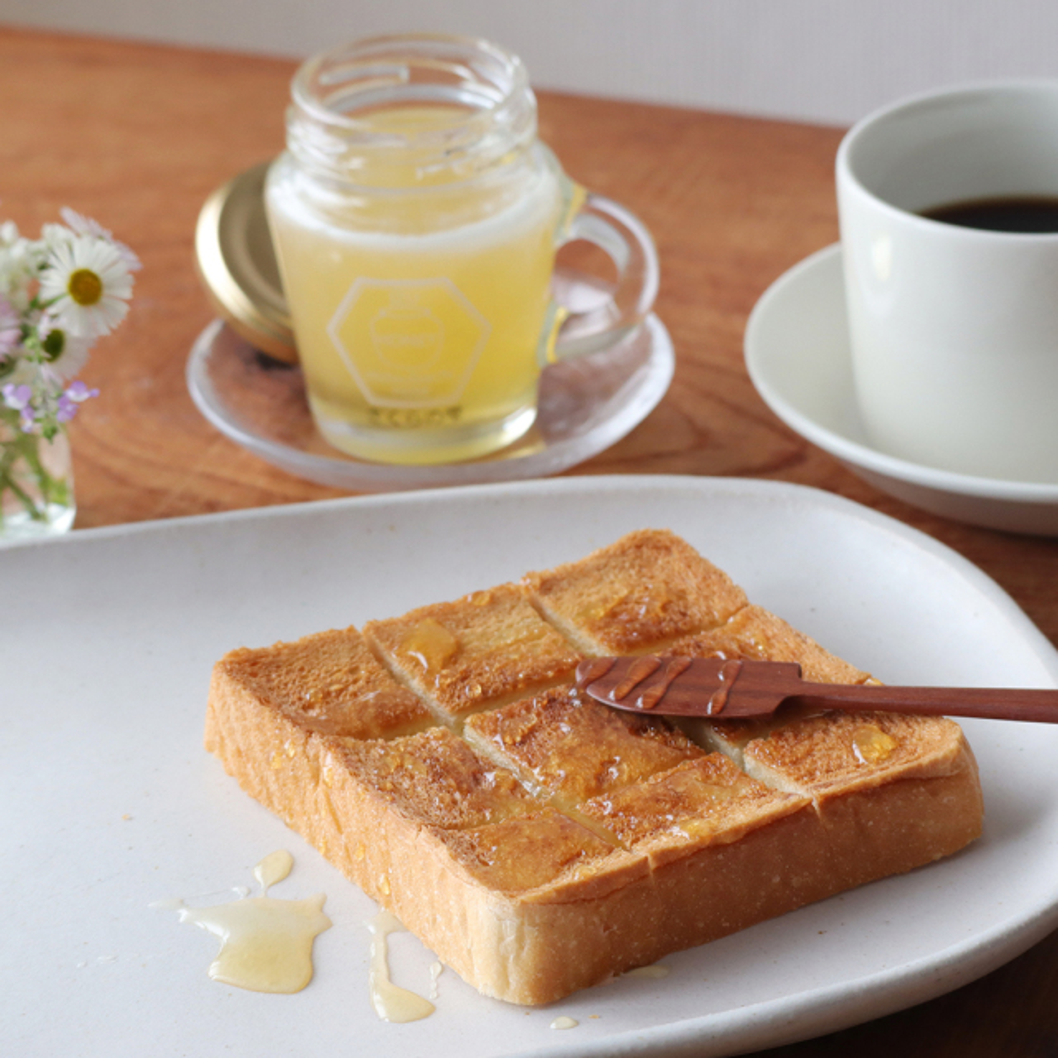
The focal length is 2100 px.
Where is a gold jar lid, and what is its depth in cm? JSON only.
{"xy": [243, 265], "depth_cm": 54.9}
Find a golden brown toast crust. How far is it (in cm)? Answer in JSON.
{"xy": [576, 776], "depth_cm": 40.4}
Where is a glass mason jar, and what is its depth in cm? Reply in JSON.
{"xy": [432, 247], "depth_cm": 48.6}
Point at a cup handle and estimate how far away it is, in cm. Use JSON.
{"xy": [620, 293], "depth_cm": 53.2}
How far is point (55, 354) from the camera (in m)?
0.47
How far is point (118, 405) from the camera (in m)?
0.55
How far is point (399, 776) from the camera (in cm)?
40.9
